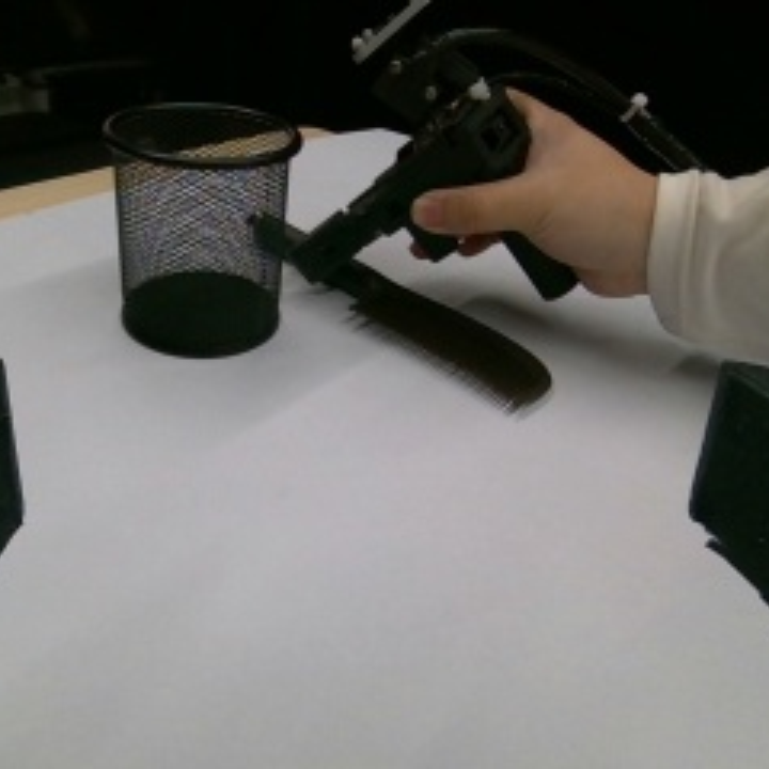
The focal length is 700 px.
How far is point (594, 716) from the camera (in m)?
0.20
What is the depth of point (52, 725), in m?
0.19
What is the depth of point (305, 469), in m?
0.28
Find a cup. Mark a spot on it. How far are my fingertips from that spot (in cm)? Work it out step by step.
Where the fingertips would meet: pixel (373, 424), depth ≈ 11.2 cm
Cup: pixel (213, 165), depth ≈ 28.4 cm
Ahead = object depth - fingertip depth = 28.4 - 11.2 = 17.2 cm
Right of the fingertips ≈ -4.9 cm
Down from the fingertips ≈ -9.6 cm
Distance = √(ahead² + right² + down²) = √(17.2² + (-4.9)² + (-9.6)²) = 20.3 cm
